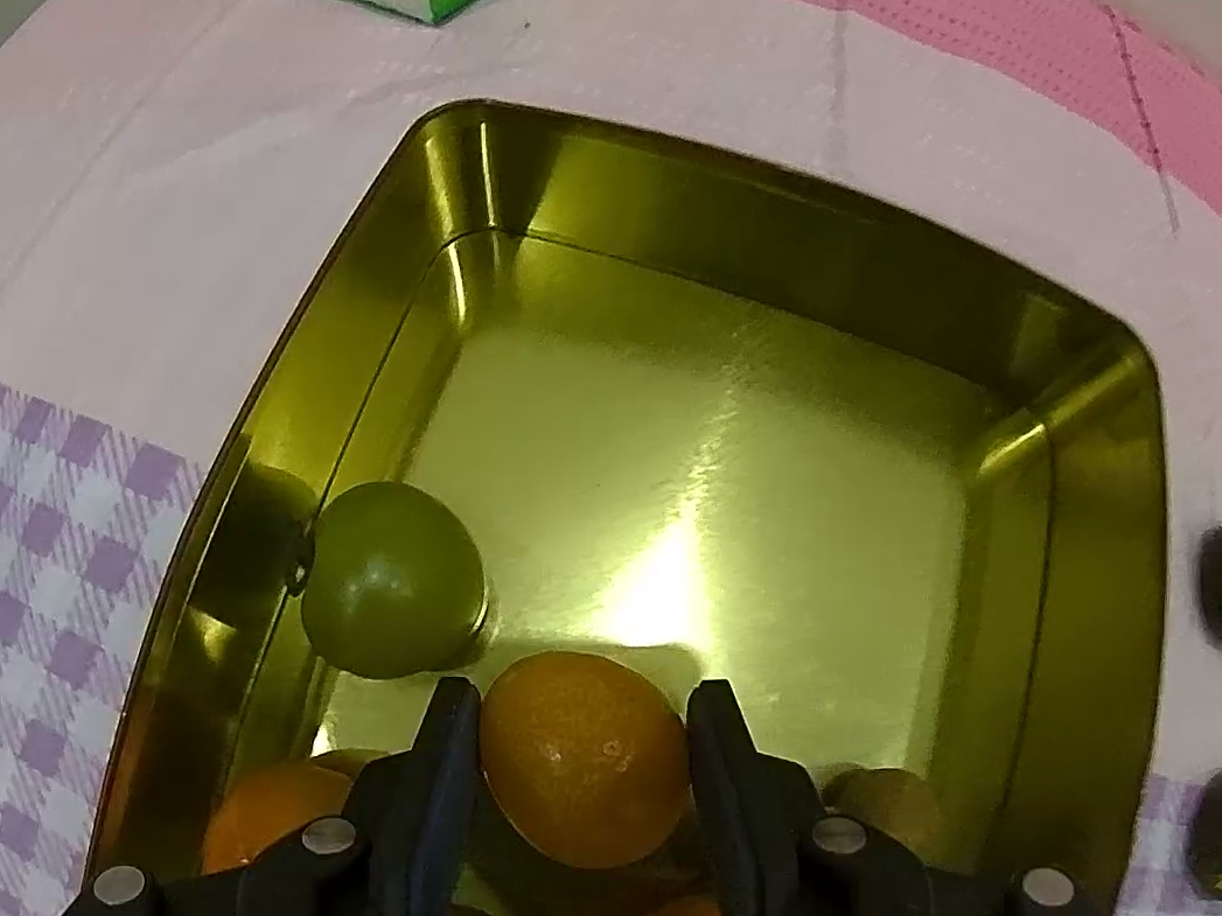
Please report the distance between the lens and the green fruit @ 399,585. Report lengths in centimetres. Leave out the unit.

12.4

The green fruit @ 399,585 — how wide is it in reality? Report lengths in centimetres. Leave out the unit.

3.3

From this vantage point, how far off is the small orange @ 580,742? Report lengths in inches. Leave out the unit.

4.3

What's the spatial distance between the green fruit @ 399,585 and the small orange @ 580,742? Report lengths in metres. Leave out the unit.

0.043

